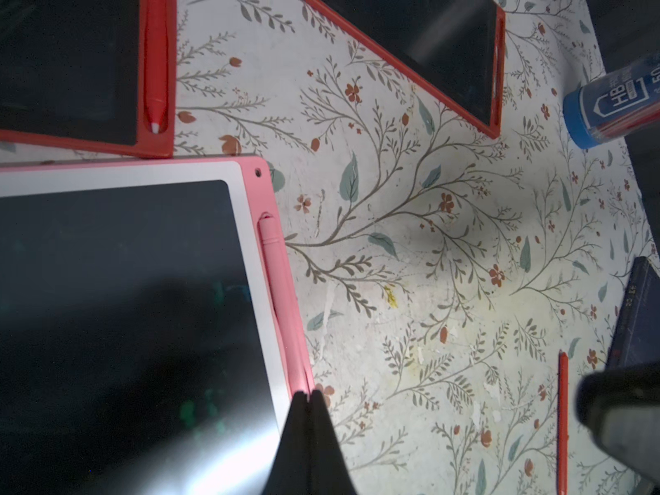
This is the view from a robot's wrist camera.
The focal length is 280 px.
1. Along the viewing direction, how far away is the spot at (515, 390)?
Close to 23.8 cm.
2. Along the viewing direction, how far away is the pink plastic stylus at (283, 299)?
Close to 14.3 cm.
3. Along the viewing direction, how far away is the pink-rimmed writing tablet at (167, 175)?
Close to 12.3 cm.
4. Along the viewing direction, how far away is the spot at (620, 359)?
Close to 31.9 cm.
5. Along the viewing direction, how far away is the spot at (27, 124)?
Close to 9.9 cm.
